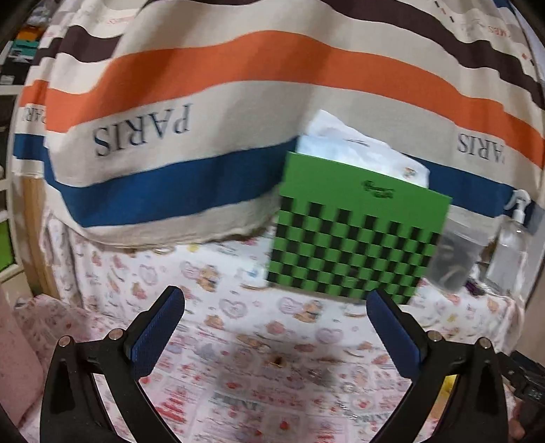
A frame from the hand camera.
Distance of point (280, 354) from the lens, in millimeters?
Depth: 271 mm.

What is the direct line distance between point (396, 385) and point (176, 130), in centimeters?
About 45.3 cm.

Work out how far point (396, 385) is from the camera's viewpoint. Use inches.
I'd say 8.4 in.

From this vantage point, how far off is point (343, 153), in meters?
Roughly 0.202 m from the viewpoint.

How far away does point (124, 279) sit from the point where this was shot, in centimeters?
That's 27.8 cm.

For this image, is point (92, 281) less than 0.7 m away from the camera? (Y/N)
Y

